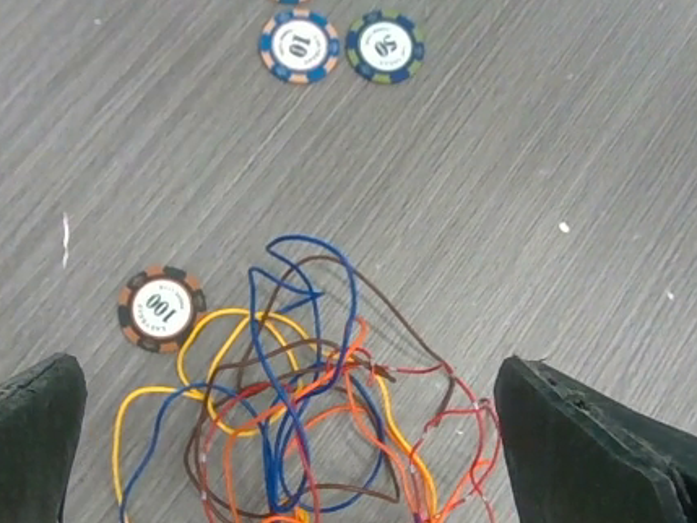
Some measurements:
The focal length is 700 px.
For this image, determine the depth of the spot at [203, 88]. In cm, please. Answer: approximately 34.7 centimeters
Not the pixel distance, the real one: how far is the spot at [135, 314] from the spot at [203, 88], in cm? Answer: approximately 11.7 centimeters
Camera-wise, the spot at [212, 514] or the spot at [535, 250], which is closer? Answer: the spot at [212, 514]
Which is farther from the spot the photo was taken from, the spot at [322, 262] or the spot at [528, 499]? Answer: the spot at [322, 262]
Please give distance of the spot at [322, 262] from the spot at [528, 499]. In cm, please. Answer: approximately 21.4 centimeters
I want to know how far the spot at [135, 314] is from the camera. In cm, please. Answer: approximately 31.6 centimeters
